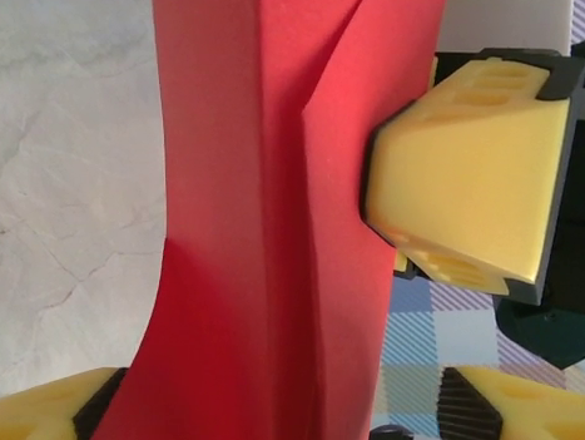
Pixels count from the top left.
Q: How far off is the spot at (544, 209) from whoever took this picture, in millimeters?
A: I'd say 87 millimeters.
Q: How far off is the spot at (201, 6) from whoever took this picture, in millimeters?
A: I'd say 68 millimeters.
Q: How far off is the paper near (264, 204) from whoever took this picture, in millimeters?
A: I'd say 66 millimeters.
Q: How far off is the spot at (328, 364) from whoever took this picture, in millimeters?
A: I'd say 77 millimeters.
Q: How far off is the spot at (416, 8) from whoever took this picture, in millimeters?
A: I'd say 84 millimeters.
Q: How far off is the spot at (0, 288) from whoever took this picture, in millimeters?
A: I'd say 228 millimeters.
